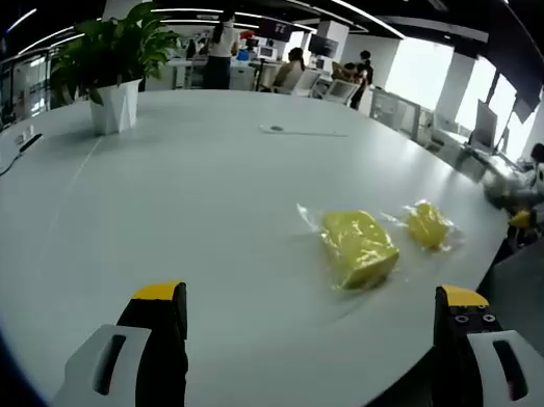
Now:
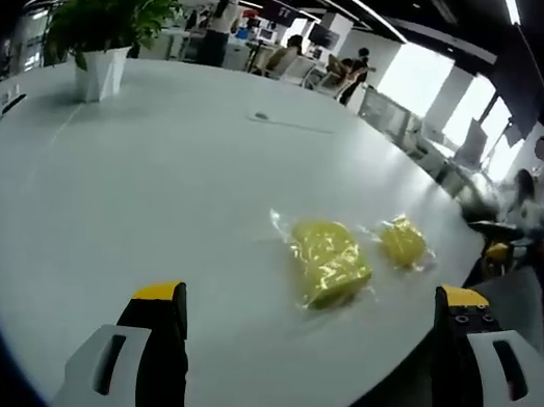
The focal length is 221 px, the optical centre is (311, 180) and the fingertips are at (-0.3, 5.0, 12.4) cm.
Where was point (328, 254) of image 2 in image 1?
[356, 238]
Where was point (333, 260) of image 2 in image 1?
[362, 242]
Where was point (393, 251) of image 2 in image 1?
[419, 234]
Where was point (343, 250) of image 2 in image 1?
[370, 234]
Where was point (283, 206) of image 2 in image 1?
[308, 202]
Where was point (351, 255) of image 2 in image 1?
[378, 238]
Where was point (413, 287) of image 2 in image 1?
[441, 266]
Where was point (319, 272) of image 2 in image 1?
[351, 253]
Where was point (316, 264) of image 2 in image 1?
[346, 247]
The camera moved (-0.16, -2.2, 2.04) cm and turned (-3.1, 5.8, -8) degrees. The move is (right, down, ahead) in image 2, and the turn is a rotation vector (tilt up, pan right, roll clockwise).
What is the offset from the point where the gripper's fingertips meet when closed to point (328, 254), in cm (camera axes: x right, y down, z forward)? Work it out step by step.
Same point in image 1: (356, 238)
Lens distortion: small
With the camera's turn undone = (356, 238) rotated by (3.1, -5.8, 8) degrees = (325, 229)
Disparity in y = 229 − 254 = -25 px
Pixels from centre = 229 − 180 = 49 px
Depth = (focal length × move down − pixels from centre × move ahead) ÷ disparity = (221 × (-2.2) − 49 × 2.04) ÷ (-25) = (-486.2 − 99.96) ÷ (-25) = -586.16 ÷ (-25) = 23.4 cm
Right of the camera ≈ 1.9 cm
Down from the camera ≈ 8.1 cm
From the fingertips = (right, down, depth) − fingertips = (1.9, 8.1, 23.4) − (-0.3, 5.0, 12.4) = (2.2, 3.1, 11.0) cm
If I closed now, would that point be between the fingertips? no
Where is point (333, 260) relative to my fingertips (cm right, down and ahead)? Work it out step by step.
Same point in image 1: (362, 242)
Lens distortion: small
With the camera's turn undone = (362, 242) rotated by (3.1, -5.8, 8) degrees = (330, 233)
Disparity in y = 233 − 260 = -27 px
Pixels from centre = 233 − 180 = 53 px
Depth = (focal length × move down − pixels from centre × move ahead) ÷ disparity = (221 × (-2.2) − 53 × 2.04) ÷ (-27) = (-486.2 − 108.12) ÷ (-27) = -594.32 ÷ (-27) = 22.0 cm
Right of the camera ≈ 2.3 cm
Down from the camera ≈ 8.3 cm
From the fingertips = (right, down, depth) − fingertips = (2.3, 8.3, 22.0) − (-0.3, 5.0, 12.4) = (2.6, 3.3, 9.6) cm
If I closed now, would that point be between the fingertips? no
